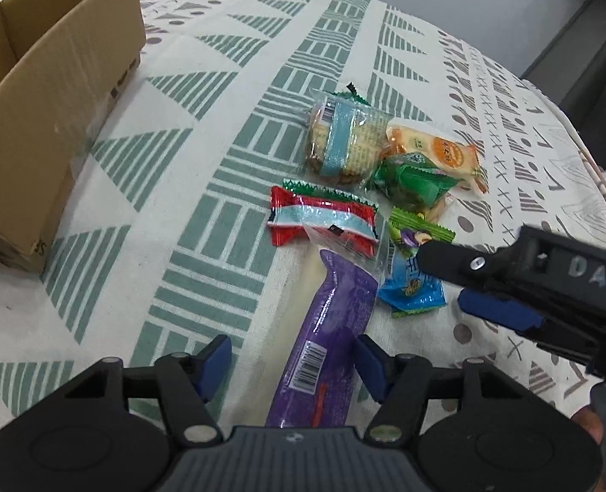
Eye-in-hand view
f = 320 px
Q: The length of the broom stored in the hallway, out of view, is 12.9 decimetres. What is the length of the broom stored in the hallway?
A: The broom is 12.9 decimetres long.
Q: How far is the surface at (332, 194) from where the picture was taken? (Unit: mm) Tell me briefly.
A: Close to 193 mm.
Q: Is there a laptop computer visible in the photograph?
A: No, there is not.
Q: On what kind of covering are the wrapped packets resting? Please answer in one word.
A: Cloth
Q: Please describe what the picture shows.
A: A dark gripper is positioned over several colorful wrapped packets on a green-and-white patterned cloth, with a cardboard box at the left edge.
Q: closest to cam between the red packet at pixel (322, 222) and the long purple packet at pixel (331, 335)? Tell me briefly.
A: Going with the long purple packet.
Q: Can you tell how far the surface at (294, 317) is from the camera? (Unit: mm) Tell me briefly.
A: Roughly 161 mm from the viewpoint.
